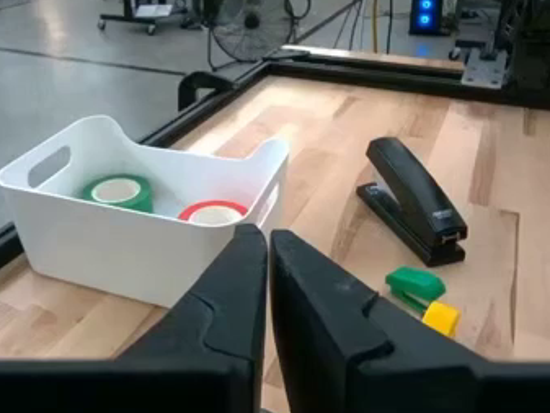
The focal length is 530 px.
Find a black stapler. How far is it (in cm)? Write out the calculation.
Position in the image: (403, 196)
Edge pixels: (368, 156), (464, 257)
Apparent size = √((464 − 368)² + (257 − 156)²) = 139 px
Real size ≈ 12.0 cm
Depth = focal length × real size ÷ apparent size = 530 × 12.0 ÷ 139 = 45.8 cm
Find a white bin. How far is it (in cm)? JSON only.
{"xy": [136, 253], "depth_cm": 35.1}
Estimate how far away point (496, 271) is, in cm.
39.6
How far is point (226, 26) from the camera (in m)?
3.449
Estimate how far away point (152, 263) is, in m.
0.349
